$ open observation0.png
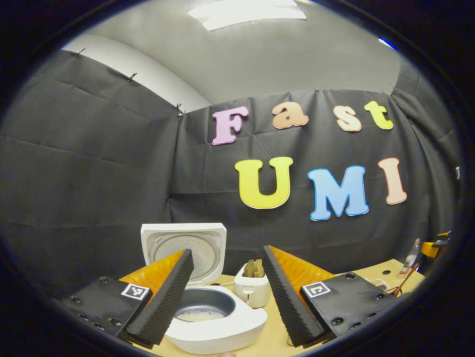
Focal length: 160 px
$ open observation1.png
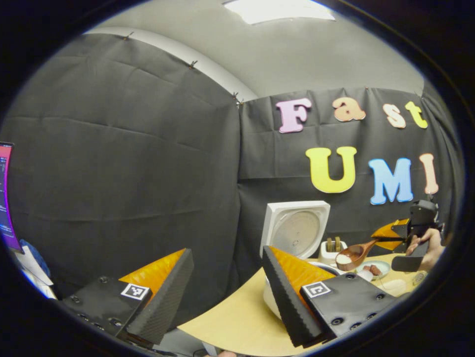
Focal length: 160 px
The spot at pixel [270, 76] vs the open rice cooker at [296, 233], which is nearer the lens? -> the open rice cooker at [296, 233]
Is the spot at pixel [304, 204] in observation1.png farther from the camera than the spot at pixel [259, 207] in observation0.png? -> no
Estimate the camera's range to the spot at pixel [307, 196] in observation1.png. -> about 97.3 cm
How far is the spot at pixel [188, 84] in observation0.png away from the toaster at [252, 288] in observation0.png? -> about 323.3 cm
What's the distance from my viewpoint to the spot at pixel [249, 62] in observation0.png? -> about 180.6 cm
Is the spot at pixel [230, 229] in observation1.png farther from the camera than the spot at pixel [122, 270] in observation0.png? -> yes
